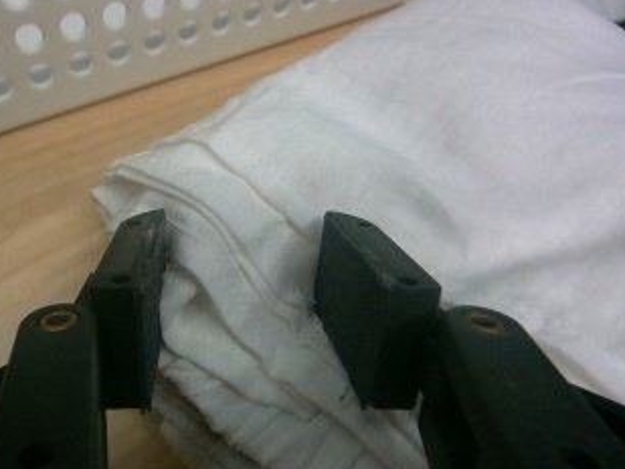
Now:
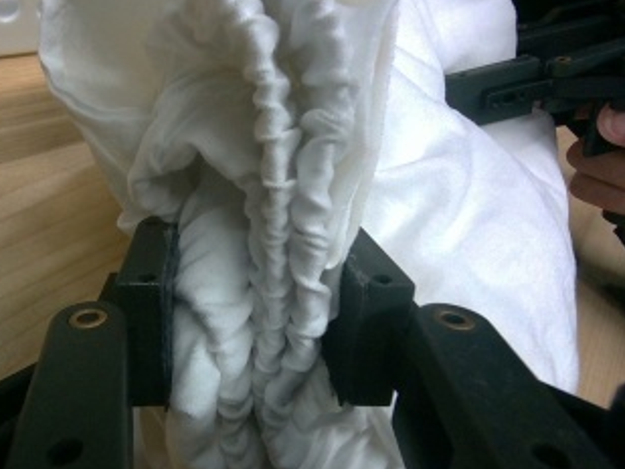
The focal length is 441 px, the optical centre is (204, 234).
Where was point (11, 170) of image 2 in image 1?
hidden
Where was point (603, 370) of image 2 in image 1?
out of view
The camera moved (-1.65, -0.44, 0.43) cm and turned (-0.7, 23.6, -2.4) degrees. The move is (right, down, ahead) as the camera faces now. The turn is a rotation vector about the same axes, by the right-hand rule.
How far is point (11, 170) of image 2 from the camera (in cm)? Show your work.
Match in image 1: hidden, so can't triangulate
Depth by eye ~ 13.9 cm
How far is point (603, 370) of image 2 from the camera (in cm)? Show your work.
Match in image 1: out of view, so can't triangulate
Depth by eye ~ 23.0 cm
